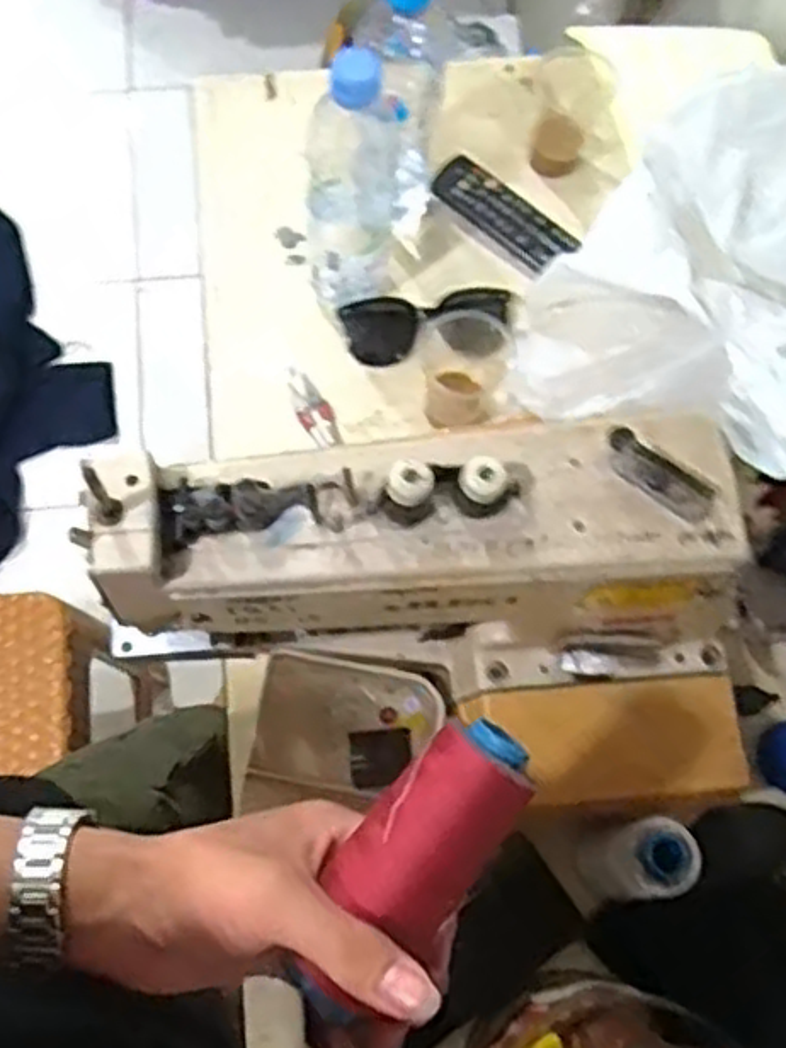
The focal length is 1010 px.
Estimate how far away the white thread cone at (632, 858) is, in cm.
63.6
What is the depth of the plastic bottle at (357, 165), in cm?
74.5
